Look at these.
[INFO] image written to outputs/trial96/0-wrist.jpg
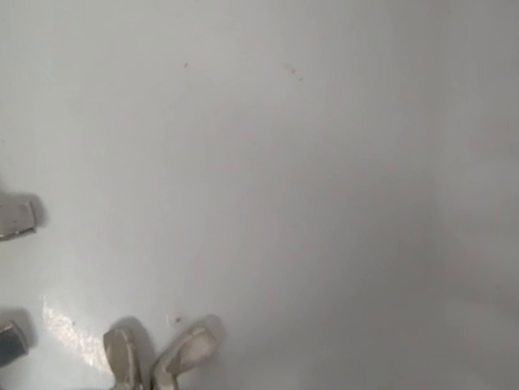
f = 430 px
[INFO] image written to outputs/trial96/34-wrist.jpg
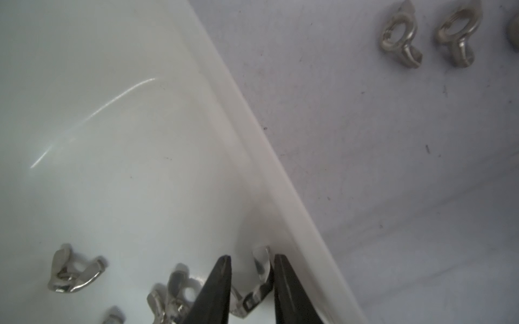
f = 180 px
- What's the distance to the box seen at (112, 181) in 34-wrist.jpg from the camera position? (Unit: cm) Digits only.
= 11.5
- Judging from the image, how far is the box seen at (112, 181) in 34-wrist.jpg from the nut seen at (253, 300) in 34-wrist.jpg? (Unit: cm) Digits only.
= 10.8
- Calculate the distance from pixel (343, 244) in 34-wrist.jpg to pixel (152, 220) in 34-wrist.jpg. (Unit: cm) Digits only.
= 11.6
